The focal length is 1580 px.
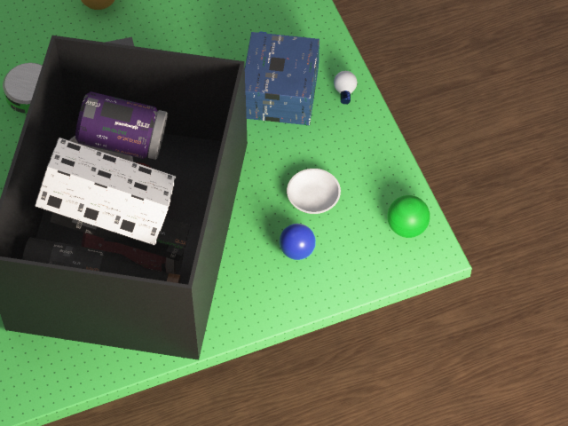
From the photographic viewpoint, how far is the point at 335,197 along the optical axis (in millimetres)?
2517

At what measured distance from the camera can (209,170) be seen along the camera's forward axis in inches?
100.59

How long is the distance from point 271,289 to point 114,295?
29.4 centimetres

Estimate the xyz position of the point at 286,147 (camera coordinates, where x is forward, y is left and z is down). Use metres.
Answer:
(2.582, -0.004, -0.106)

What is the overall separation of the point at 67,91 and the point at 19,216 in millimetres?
265

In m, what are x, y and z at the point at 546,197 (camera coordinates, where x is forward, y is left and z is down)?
(3.442, -0.570, -0.034)

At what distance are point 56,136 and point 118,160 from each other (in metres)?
0.250

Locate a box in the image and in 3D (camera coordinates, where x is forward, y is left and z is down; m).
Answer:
(280,77), at (2.561, 0.005, -0.219)

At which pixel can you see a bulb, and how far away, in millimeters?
(345, 85), 2608 millimeters

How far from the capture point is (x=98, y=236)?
7.675 ft

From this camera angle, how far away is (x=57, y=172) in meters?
2.221

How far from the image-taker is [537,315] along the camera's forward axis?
328.8 centimetres

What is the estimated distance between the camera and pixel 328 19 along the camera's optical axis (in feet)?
8.931

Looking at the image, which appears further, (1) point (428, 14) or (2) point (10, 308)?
(1) point (428, 14)

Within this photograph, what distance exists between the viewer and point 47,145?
8.123ft

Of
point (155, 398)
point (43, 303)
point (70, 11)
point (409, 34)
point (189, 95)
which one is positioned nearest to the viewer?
point (43, 303)

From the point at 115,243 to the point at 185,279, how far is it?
0.445ft

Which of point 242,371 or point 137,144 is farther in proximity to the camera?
point 242,371

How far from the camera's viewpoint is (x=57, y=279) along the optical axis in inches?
88.03
